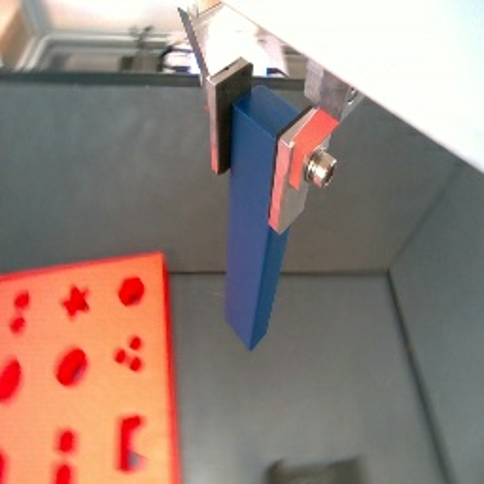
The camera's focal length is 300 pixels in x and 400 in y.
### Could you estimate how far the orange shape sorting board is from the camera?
0.348 m

